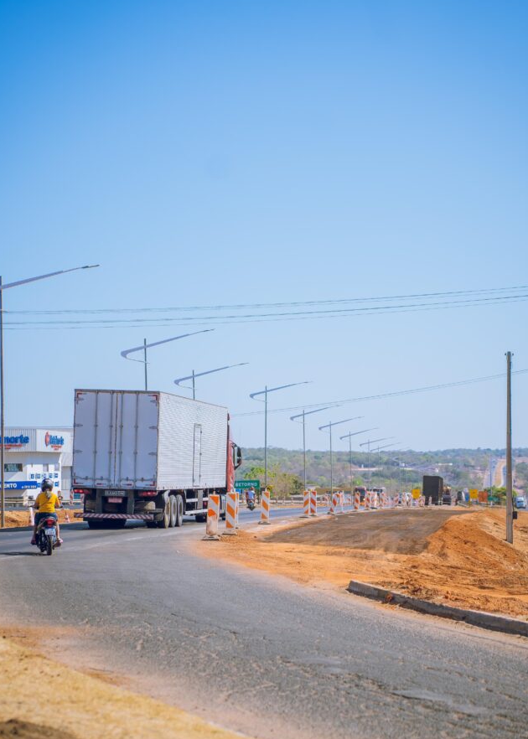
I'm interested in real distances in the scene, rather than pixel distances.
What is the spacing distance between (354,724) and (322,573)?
12.1m

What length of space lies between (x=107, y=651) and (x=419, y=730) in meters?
3.87

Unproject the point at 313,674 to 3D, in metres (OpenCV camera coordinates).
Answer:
(0.46, 2.79, 8.75)

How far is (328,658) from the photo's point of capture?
9576 millimetres

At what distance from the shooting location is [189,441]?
122ft

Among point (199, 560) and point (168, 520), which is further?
point (168, 520)

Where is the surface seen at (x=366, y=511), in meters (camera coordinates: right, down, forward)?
(6.65, 9.21, 61.79)

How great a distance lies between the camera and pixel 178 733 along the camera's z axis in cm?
632

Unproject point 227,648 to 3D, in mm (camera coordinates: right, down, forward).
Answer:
(-380, 2913, 10010)

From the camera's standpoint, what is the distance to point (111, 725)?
21.2ft

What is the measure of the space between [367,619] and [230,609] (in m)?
1.86

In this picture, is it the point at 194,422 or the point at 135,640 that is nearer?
the point at 135,640

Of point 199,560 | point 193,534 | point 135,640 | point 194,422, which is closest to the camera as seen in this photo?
point 135,640

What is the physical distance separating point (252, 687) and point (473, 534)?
90.8 feet

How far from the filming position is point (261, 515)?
40.9 meters

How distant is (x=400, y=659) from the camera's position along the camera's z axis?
9.58 m

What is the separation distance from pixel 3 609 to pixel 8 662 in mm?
4289

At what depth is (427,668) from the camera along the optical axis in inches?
362

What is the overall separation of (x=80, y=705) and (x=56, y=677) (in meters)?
1.12

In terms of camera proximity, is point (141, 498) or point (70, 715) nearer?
point (70, 715)

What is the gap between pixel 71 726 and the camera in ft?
20.8

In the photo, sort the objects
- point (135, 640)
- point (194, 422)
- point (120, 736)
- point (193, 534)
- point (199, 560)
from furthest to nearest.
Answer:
point (194, 422) > point (193, 534) > point (199, 560) > point (135, 640) > point (120, 736)

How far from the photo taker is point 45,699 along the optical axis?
23.5ft
